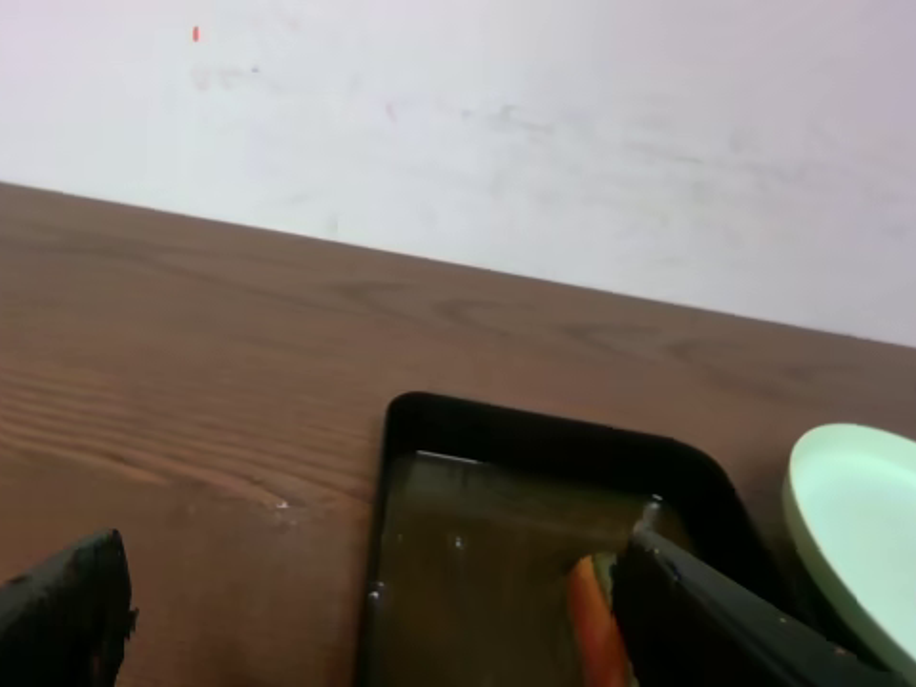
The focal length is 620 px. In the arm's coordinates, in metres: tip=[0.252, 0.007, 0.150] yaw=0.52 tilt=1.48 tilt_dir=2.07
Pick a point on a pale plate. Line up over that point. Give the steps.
Pale plate: at (878, 495)
Going straight down, the gripper lands: below the image
Offset right in the image ≈ 0.322 m
Offset up in the image ≈ 0.194 m
Image right, in the arm's axes = (cos(yaw), sin(yaw)) = (cos(0.52), sin(0.52)) = (0.868, 0.497)
Image up, in the arm's axes = (-sin(yaw), cos(yaw)) = (-0.497, 0.868)
Move = offset right · image right + offset up · image up = 0.322 · (0.868, 0.497) + 0.194 · (-0.497, 0.868) = (0.183, 0.328) m
Target = tip + move = (0.252, 0.007) + (0.183, 0.328) = (0.435, 0.335) m
Distance to move = √(0.183² + 0.328²) = 0.376 m
Lined up to begin with (within 0.02 m)? 0.376 ≥ 0.02, so no
